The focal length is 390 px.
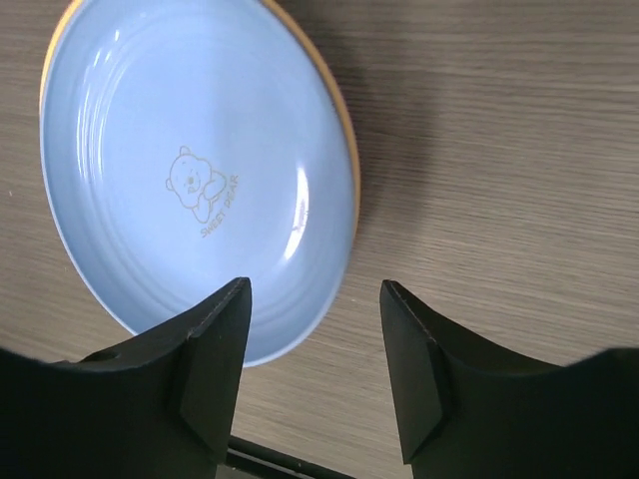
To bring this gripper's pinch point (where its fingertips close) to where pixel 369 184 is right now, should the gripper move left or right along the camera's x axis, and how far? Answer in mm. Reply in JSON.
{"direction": "right", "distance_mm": 29}

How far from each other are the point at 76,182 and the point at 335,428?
241 millimetres

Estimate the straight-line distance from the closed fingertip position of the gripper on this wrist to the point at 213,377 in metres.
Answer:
0.059

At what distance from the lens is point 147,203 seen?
249mm

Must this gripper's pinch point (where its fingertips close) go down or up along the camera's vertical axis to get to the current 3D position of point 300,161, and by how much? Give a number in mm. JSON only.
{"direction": "up", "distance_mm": 57}

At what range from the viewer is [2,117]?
27.2 cm

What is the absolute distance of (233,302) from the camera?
119mm

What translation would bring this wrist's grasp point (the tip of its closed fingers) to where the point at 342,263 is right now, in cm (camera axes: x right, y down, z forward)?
(1.3, -0.6, 3.4)

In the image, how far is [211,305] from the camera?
111mm

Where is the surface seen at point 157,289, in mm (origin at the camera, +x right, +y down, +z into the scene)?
(-107, 33, 254)

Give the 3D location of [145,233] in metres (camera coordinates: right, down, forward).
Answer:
(-0.116, -0.004, 0.257)

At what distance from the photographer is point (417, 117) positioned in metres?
0.192

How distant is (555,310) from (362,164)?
128 millimetres

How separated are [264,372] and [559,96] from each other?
0.244 m

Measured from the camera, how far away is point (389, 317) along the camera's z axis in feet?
0.431

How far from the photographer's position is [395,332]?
121 millimetres

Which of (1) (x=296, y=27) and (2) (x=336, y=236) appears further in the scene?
(2) (x=336, y=236)

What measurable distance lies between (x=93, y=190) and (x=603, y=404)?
274 mm

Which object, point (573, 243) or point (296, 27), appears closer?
point (296, 27)

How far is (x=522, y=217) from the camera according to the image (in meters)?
0.194

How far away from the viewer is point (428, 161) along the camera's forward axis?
7.79 inches

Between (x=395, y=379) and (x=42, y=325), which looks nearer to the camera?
(x=395, y=379)

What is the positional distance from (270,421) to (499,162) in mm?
245

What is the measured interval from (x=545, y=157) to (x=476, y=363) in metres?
0.148

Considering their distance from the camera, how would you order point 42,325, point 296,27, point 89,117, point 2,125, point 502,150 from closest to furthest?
point 296,27, point 502,150, point 89,117, point 2,125, point 42,325

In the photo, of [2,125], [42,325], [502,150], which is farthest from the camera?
[42,325]

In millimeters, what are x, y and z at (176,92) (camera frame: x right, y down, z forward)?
(-81, -82, 217)
